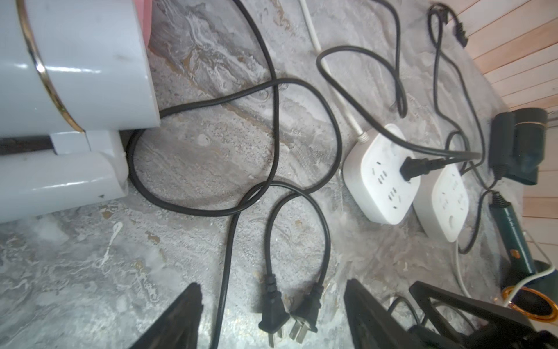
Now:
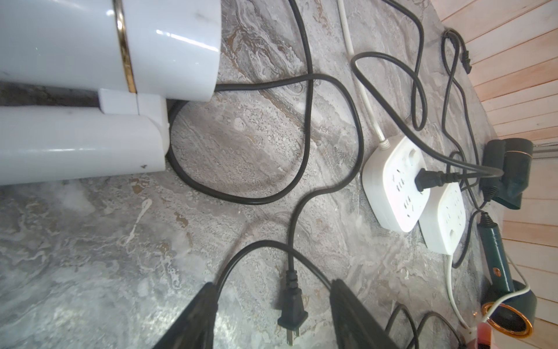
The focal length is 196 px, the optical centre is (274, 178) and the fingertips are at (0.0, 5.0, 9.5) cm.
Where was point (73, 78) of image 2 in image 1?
[23, 128]
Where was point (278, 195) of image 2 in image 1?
[249, 203]
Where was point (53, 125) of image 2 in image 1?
[12, 172]
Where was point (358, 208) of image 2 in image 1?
[342, 205]
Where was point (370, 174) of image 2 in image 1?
[350, 170]
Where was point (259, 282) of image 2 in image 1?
[238, 289]
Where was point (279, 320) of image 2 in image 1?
[260, 324]
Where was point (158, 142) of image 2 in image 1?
[110, 172]
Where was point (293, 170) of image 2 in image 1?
[265, 176]
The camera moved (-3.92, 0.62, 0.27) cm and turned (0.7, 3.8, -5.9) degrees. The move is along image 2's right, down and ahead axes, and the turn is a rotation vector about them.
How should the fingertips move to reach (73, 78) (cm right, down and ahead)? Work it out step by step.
Match in image 1: (23, 128)
Lens distortion: small
With the camera's turn undone = (23, 128) rotated by (-0.7, -3.8, 5.9) degrees = (-6, 97)
Shift in x = -6 − 73 = -79 px
Pixels from centre = -6 − 274 = -280 px
Depth = (focal length × move right − pixels from centre × move ahead) ÷ shift = (196 × (-3.92) − (-280) × 0.27) ÷ (-79) = (-768.32 − (-75.6)) ÷ (-79) = -692.72 ÷ (-79) = 8.8 cm
Right of the camera ≈ -9.0 cm
Down from the camera ≈ -4.2 cm
Offset = (right, down, depth) − fingertips = (-9.0, -4.2, 8.8) − (0.0, 5.0, 9.5) = (-9.0, -9.2, -0.7) cm
Between the fingers? no
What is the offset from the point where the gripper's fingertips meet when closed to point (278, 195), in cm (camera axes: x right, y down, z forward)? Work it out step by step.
Match in image 1: (249, 203)
Lens distortion: small
With the camera's turn undone = (249, 203) rotated by (-0.7, -3.8, 5.9) degrees = (233, 202)
Shift in x = 233 − 278 = -45 px
Pixels from centre = 233 − 274 = -41 px
Depth = (focal length × move right − pixels from centre × move ahead) ÷ shift = (196 × (-3.92) − (-41) × 0.27) ÷ (-45) = (-768.32 − (-11.07)) ÷ (-45) = -757.25 ÷ (-45) = 16.8 cm
Right of the camera = (x − centre x) × depth ÷ focal length = (278 − 274) × 16.8 ÷ 196 = 0.3 cm
Down from the camera = (y − centre y) × depth ÷ focal length = (195 − 178) × 16.8 ÷ 196 = 1.5 cm
Offset = (right, down, depth) − fingertips = (0.3, 1.5, 16.8) − (0.0, 5.0, 9.5) = (0.3, -3.5, 7.3) cm
Between the fingers? no
